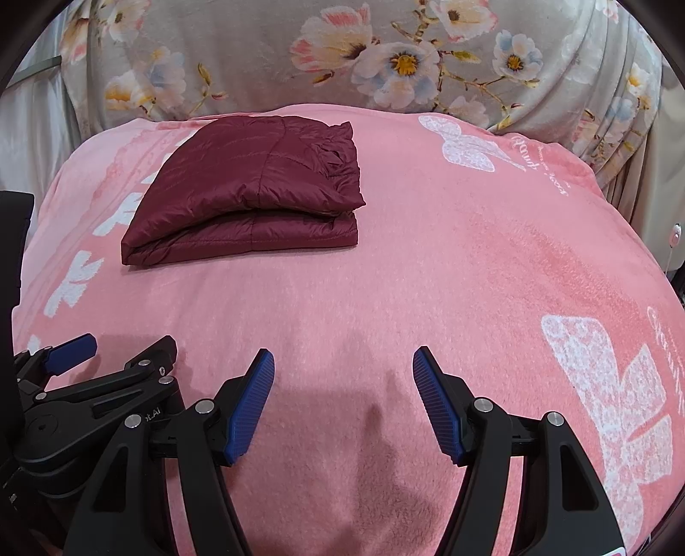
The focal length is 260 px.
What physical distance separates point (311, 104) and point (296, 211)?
1.582ft

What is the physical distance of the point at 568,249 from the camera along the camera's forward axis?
258 mm

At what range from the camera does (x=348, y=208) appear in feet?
0.728

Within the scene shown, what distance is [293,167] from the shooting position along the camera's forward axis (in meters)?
0.220

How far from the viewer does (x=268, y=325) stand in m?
0.181

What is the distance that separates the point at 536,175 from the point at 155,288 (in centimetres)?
66.9

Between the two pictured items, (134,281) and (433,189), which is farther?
(433,189)

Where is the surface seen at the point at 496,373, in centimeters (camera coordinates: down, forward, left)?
(6.0, 15.6, -10.6)

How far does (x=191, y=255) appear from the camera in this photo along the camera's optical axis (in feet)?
0.707

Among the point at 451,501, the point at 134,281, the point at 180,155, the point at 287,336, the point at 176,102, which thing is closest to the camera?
the point at 451,501

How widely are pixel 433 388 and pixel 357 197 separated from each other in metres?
0.181

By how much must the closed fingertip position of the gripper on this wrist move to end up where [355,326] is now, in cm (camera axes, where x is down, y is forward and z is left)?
(-0.9, 5.3, -0.7)

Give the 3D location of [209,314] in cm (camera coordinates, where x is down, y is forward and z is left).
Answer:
(2.1, 18.4, 10.3)

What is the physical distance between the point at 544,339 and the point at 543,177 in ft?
1.511

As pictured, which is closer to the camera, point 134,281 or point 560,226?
point 134,281

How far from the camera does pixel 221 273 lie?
213 millimetres

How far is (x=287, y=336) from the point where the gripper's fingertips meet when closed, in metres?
0.061

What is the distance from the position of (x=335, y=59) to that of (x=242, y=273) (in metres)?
0.538

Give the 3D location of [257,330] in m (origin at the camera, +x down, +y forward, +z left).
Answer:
(0.030, 0.178, 0.061)

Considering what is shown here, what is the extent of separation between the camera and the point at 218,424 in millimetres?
67

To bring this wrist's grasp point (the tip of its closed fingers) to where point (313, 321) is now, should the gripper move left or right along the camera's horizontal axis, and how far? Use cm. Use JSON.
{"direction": "left", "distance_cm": 2.3}

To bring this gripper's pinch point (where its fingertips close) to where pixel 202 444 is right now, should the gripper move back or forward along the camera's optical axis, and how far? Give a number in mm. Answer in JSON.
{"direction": "back", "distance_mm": 74}

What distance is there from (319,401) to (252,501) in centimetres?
7.4

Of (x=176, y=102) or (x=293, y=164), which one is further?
(x=176, y=102)

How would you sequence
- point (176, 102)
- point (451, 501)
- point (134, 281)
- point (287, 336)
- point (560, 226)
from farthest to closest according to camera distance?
point (176, 102) > point (560, 226) > point (134, 281) > point (287, 336) > point (451, 501)

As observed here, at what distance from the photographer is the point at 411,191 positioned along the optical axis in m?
0.314

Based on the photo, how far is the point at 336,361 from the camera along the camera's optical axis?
164mm
